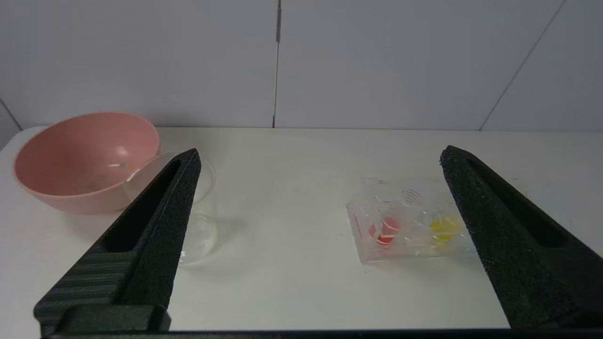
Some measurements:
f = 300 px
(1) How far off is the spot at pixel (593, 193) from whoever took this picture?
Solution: 19.4in.
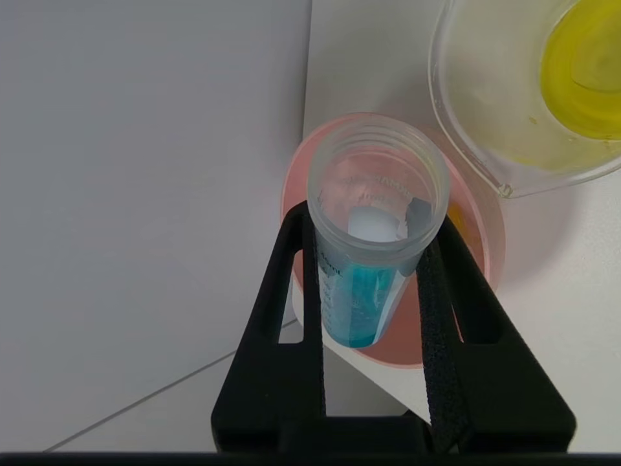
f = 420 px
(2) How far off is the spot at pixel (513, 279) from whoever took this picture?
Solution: 10.2in.
